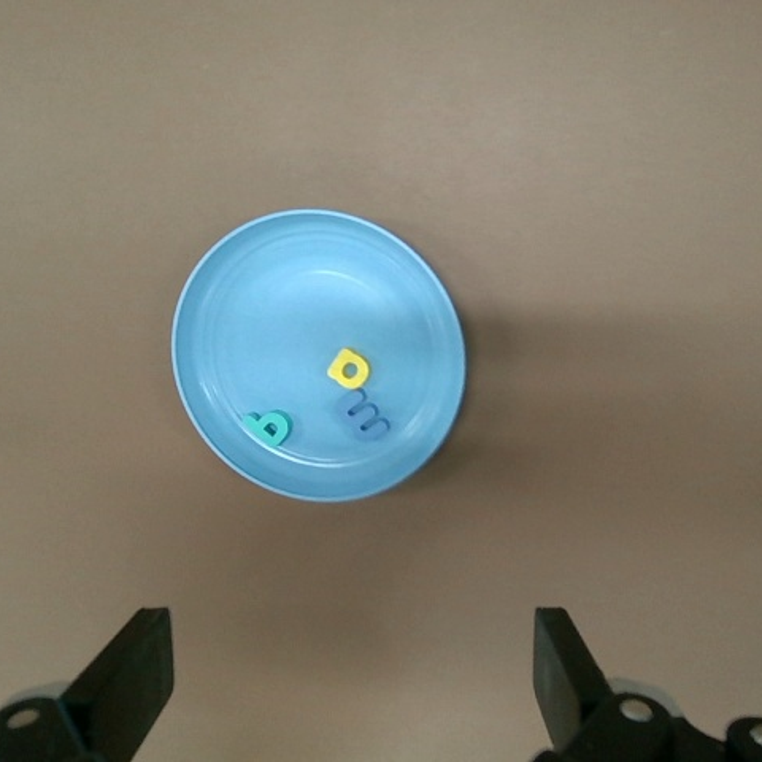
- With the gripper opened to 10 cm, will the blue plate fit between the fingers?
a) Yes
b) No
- b) No
